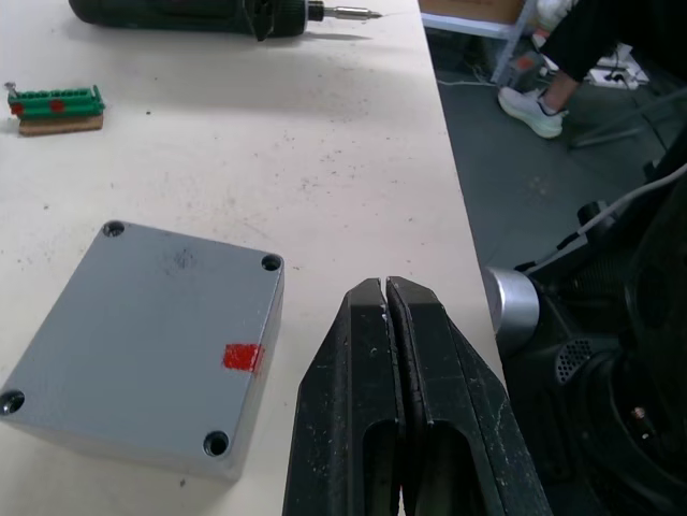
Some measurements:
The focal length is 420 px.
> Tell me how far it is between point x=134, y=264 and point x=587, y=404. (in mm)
261
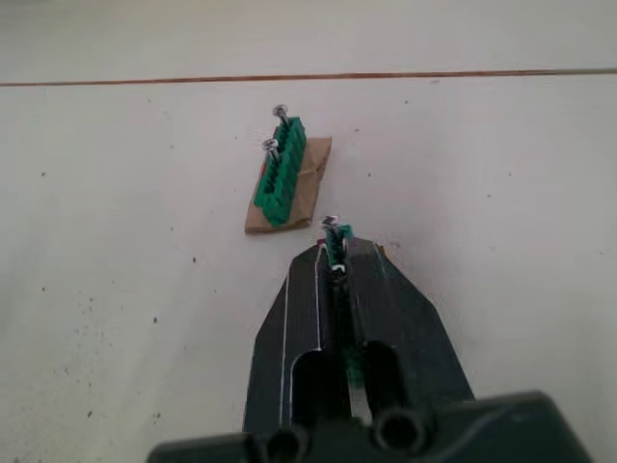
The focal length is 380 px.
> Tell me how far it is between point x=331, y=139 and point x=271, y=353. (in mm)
108
